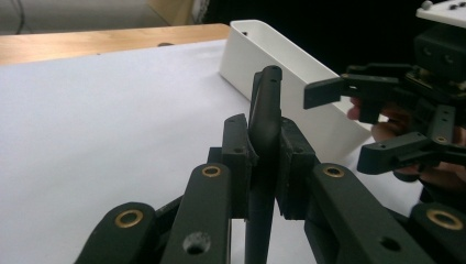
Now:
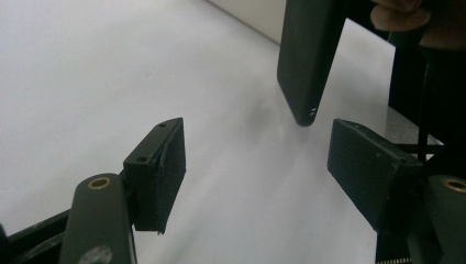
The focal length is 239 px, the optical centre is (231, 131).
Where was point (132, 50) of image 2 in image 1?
[187, 144]
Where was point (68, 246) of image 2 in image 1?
on the gripper
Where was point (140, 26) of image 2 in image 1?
[197, 124]
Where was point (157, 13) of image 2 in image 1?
[213, 114]
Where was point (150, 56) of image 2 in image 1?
[199, 151]
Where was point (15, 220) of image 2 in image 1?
out of view
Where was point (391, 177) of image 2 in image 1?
on the gripper
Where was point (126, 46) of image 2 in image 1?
[184, 141]
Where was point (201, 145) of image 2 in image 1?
hidden
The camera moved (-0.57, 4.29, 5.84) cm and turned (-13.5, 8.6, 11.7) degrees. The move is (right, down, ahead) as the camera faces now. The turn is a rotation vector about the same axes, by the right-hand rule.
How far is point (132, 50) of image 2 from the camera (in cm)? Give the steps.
In image 1: (187, 144)
Lens distortion: small
Corrected for the turn = (187, 144) rotated by (13.5, -8.6, -11.7) degrees = (146, 100)
Parallax in y = 100 - 50 = 50 px
Pixels from centre = 100 - 131 = -31 px
Depth = (focal length * move down - pixels from centre * move ahead) / parallax = (239 * 4.29 - (-31) * 5.84) / 50 = (1025.31 - (-181.04)) / 50 = 1206.35 / 50 = 24.1 cm
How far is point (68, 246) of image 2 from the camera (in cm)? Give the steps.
In image 1: it moves with the camera, so can't triangulate
Depth by eye ≈ 4.8 cm
